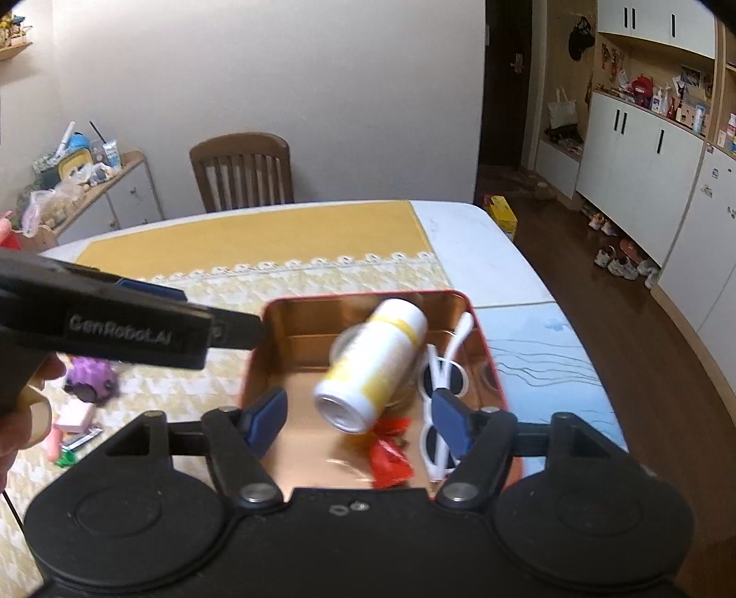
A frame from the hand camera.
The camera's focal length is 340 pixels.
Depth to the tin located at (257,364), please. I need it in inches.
10.5
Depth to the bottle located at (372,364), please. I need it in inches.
8.8
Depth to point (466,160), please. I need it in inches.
46.9
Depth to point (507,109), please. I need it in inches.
91.8
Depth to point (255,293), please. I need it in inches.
15.9
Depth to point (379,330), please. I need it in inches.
9.8
